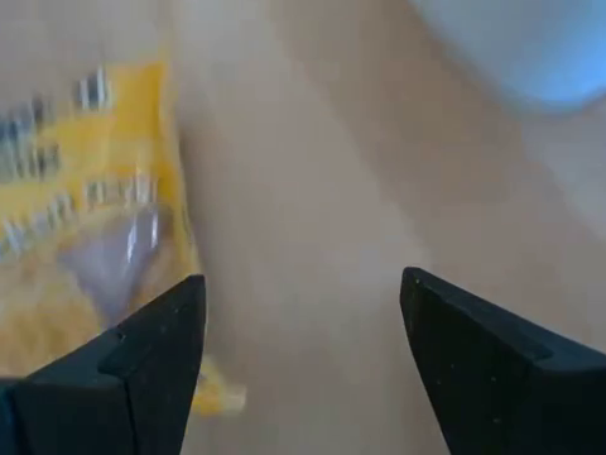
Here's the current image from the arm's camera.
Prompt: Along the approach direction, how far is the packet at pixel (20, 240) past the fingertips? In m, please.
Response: 0.05 meters more.

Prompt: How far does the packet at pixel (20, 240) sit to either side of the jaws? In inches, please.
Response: Maybe 4 inches to the left.

